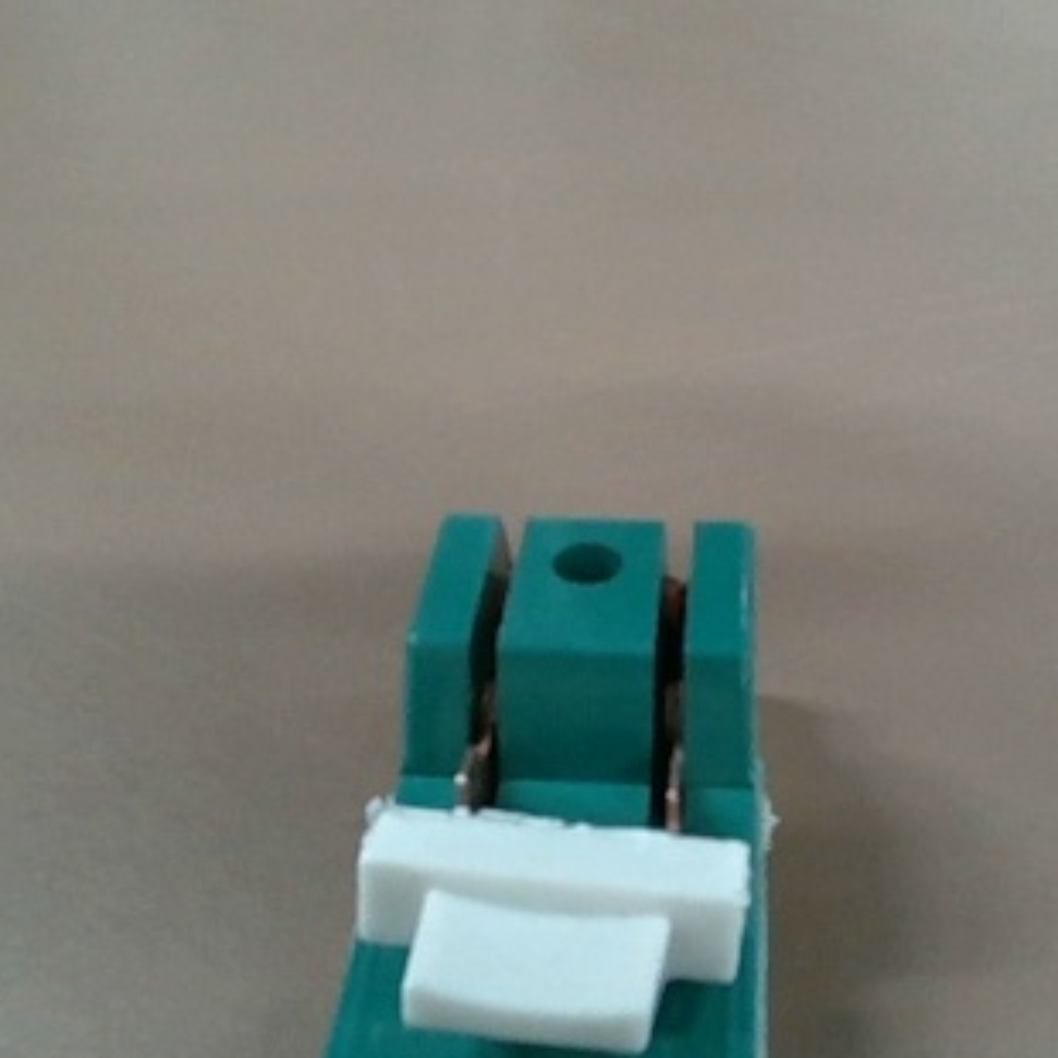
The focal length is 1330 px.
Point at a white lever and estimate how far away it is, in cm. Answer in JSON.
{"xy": [544, 926], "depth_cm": 12.2}
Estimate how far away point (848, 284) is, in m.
0.34
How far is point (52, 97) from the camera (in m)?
0.47
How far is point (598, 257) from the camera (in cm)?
35.2
